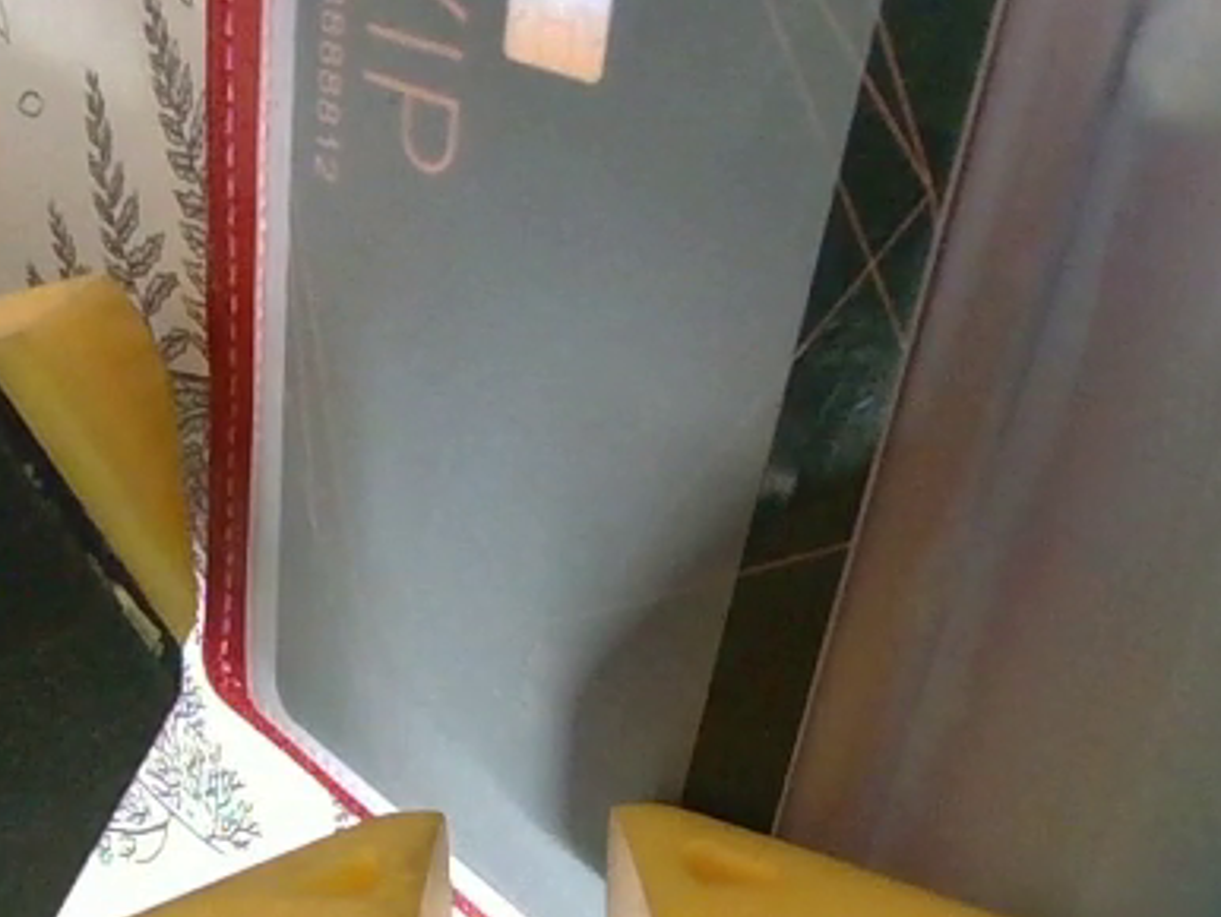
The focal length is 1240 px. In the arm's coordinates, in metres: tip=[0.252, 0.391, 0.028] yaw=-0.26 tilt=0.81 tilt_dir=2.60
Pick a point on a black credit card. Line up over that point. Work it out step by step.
Black credit card: at (539, 365)
Going straight down, the gripper lands at: (627, 805)
Gap right in the image ~ -0.009 m
Gap up in the image ~ 0.035 m
Image right, in the arm's axes = (cos(yaw), sin(yaw)) = (cos(-0.26), sin(-0.26)) = (0.966, -0.257)
Image up, in the arm's axes = (-sin(yaw), cos(yaw)) = (0.257, 0.966)
Move = gap right * image right + gap up * image up = -0.009 * (0.966, -0.257) + 0.035 * (0.257, 0.966) = (0.000, 0.036) m
Goal = tip + move = (0.252, 0.391) + (0.000, 0.036) = (0.252, 0.427) m
Distance to move = sqrt(0.000**2 + 0.036**2) = 0.036 m
Lined up before moving (within 0.02 m)? 0.036 >= 0.02, so no
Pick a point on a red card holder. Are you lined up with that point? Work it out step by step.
Red card holder: at (245, 112)
Going straight down, the gripper lands at: (627, 805)
Gap right in the image ~ -0.048 m
Gap up in the image ~ 0.056 m
Image right, in the arm's axes = (cos(yaw), sin(yaw)) = (cos(-0.26), sin(-0.26)) = (0.966, -0.257)
Image up, in the arm's axes = (-sin(yaw), cos(yaw)) = (0.257, 0.966)
Move = gap right * image right + gap up * image up = -0.048 * (0.966, -0.257) + 0.056 * (0.257, 0.966) = (-0.032, 0.066) m
Goal = tip + move = (0.252, 0.391) + (-0.032, 0.066) = (0.220, 0.457) m
Distance to move = sqrt((-0.032)**2 + 0.066**2) = 0.073 m
Lined up (within 0.02 m)? 0.073 >= 0.02, so no
